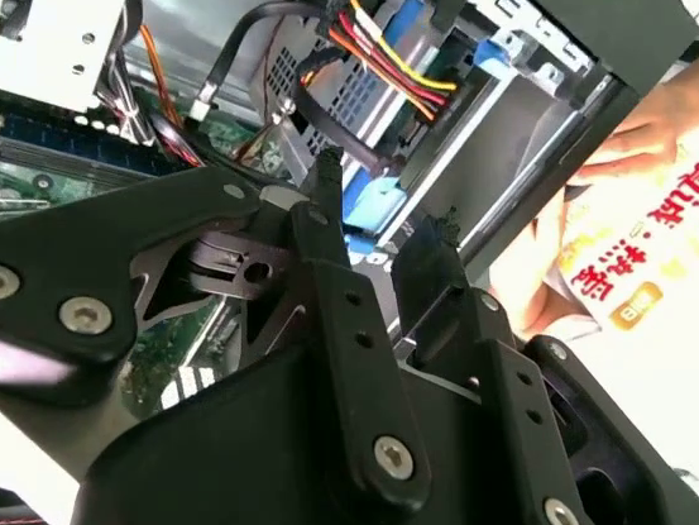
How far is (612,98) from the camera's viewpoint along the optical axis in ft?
0.759

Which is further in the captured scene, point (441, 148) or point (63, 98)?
point (441, 148)

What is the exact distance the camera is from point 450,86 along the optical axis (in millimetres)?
205

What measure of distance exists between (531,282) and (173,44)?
0.466m

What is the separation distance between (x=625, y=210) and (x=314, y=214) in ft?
2.354

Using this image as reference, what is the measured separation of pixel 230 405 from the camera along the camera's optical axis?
0.223 feet

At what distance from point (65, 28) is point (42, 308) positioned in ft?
0.354

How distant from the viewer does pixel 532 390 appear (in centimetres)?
9.1

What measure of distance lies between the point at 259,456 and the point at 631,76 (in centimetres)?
23.7

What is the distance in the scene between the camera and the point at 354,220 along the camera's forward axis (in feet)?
0.798

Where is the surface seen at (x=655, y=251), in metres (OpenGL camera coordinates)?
(0.411, 0.015, -0.678)

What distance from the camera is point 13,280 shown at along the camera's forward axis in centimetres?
6.4

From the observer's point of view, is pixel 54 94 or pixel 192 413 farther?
pixel 54 94

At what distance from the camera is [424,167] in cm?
24.3

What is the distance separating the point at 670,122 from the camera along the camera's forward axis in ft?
1.515

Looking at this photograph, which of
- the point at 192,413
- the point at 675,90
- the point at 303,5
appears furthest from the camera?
the point at 675,90

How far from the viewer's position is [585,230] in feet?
2.415

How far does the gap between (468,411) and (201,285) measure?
5.9 cm

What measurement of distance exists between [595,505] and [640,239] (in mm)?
697

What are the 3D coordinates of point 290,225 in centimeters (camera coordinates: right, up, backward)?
(-1.3, 0.8, -11.3)

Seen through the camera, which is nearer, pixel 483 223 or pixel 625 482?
pixel 625 482

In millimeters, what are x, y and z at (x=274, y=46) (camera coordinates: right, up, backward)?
(-47, 136, -310)

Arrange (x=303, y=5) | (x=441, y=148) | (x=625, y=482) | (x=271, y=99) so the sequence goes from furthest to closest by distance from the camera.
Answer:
(x=271, y=99) → (x=303, y=5) → (x=441, y=148) → (x=625, y=482)
